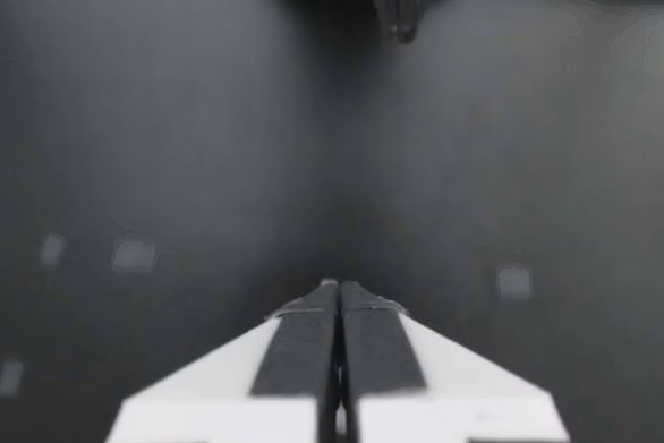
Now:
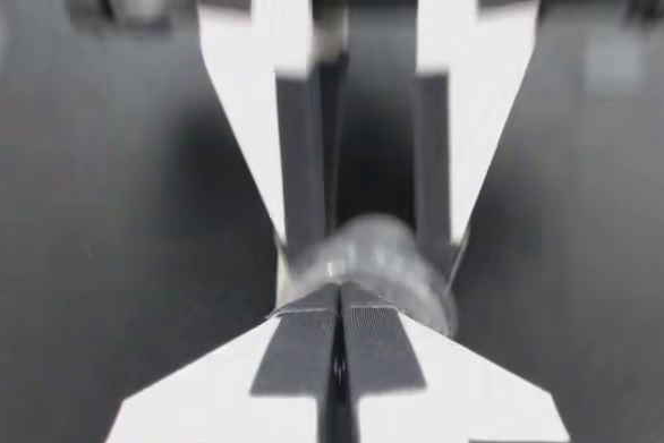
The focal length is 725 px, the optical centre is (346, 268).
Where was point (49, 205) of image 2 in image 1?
[179, 350]
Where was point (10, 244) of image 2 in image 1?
[156, 371]
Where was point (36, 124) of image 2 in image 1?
[173, 302]
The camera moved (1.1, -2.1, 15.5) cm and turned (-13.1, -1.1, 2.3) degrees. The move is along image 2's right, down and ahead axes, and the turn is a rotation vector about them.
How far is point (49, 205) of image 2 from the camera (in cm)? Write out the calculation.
Same point in image 1: (179, 350)
Lens distortion: small
Without the rotation = (179, 350) rotated by (13.1, 1.1, -2.3) degrees = (194, 190)
Disparity in x = 194 − 49 = 145 px
Pixels from centre = 194 − 346 = -152 px
Depth = (focal length × move right − pixels from centre × move ahead) ÷ disparity = (725 × 1.1 − (-152) × 15.5) ÷ 145 = (797.5 − (-2356)) ÷ 145 = 3153.5 ÷ 145 = 21.7 cm
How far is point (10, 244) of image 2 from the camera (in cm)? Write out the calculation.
Same point in image 1: (156, 371)
Lens distortion: small
Without the rotation = (156, 371) rotated by (13.1, 1.1, -2.3) degrees = (173, 212)
Disparity in x = 173 − 10 = 163 px
Pixels from centre = 173 − 346 = -173 px
Depth = (focal length × move right − pixels from centre × move ahead) ÷ disparity = (725 × 1.1 − (-173) × 15.5) ÷ 163 = (797.5 − (-2681.5)) ÷ 163 = 3479 ÷ 163 = 21.3 cm
